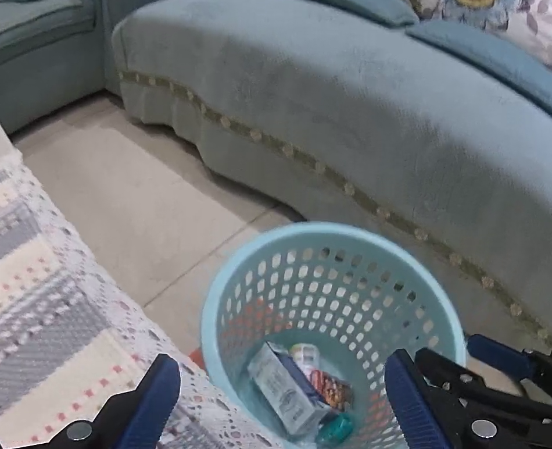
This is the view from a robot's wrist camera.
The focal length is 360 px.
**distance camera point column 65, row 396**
18.0 cm

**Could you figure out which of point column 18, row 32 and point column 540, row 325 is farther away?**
Point column 18, row 32

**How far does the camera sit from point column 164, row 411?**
9.4 cm

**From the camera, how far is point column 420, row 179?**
58.2 cm

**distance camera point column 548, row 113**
63.7 cm

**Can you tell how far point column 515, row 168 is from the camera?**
47.4 cm

